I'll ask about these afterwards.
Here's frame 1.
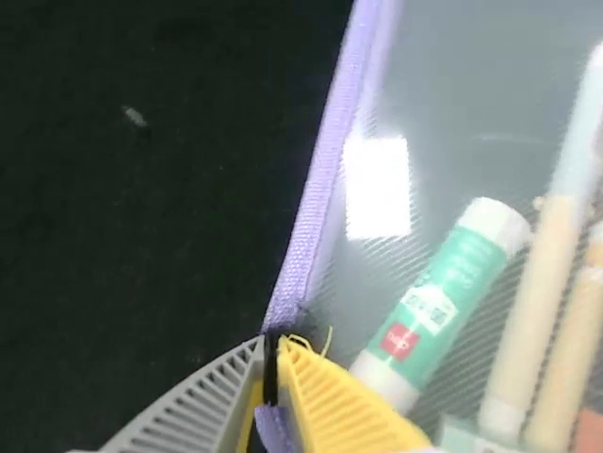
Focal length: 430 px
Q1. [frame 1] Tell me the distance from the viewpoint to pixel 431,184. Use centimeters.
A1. Approx. 14.5 centimetres.

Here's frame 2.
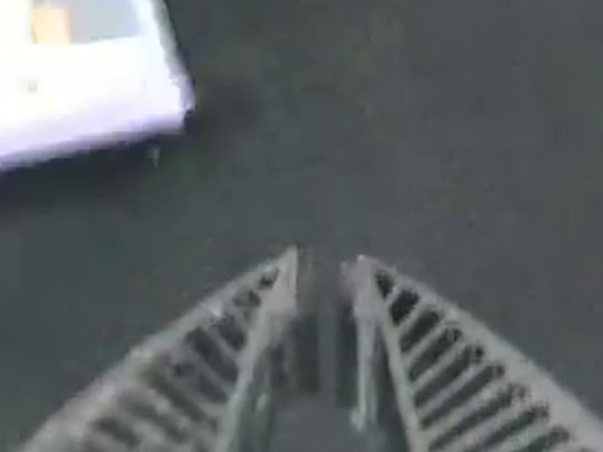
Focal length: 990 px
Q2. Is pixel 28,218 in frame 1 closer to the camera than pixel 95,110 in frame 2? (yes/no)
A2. Yes.

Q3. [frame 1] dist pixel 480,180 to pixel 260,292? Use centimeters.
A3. Approx. 8.2 centimetres.

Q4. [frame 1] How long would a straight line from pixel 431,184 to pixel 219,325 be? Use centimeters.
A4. Approx. 8.4 centimetres.

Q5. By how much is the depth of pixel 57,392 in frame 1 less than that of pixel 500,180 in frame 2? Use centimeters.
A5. 18.1 centimetres.

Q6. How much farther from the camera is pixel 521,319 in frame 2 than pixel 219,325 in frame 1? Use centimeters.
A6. 17.0 centimetres.

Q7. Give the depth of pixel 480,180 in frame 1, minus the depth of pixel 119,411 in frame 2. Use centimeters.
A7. 4.0 centimetres.

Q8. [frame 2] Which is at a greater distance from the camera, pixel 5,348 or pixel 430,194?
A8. Pixel 430,194.

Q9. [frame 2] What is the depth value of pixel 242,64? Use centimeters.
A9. Approx. 30.9 centimetres.

